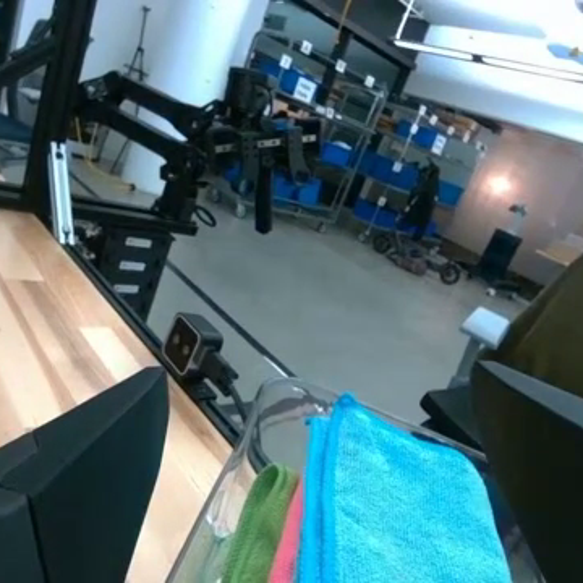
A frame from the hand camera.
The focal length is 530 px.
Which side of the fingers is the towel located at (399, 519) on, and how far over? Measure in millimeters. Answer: right by 48 millimeters
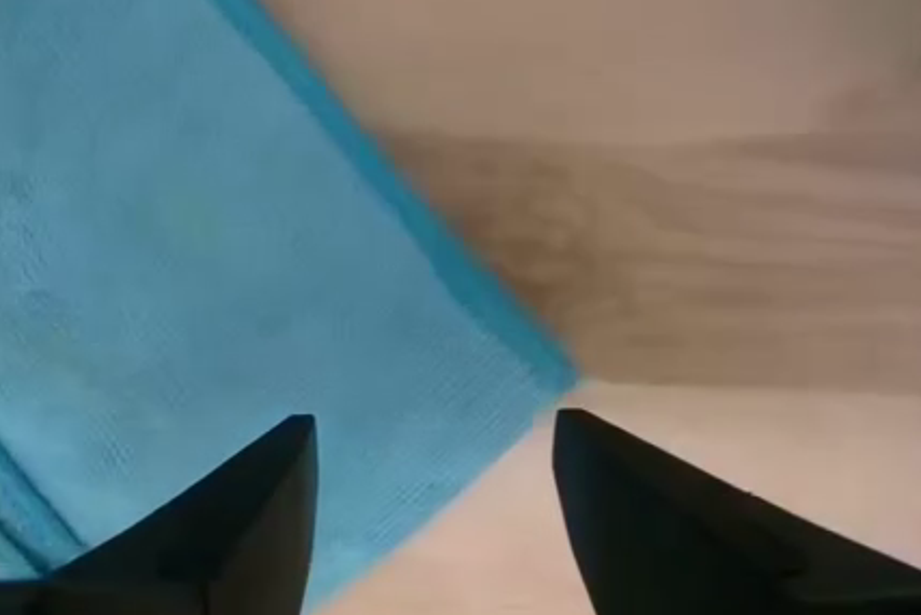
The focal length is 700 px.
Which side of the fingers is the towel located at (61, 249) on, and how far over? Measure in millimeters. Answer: left by 78 millimeters
